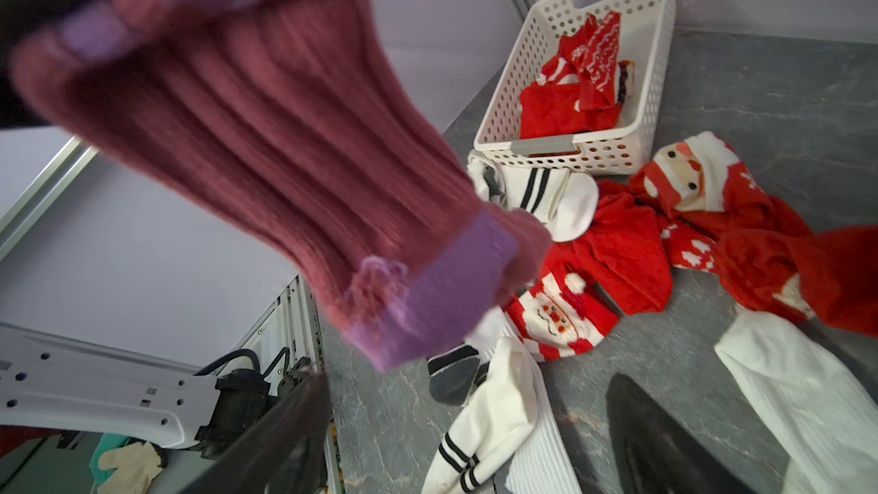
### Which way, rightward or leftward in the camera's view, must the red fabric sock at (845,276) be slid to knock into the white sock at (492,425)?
leftward

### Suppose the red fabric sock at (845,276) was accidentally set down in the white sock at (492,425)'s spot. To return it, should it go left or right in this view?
right

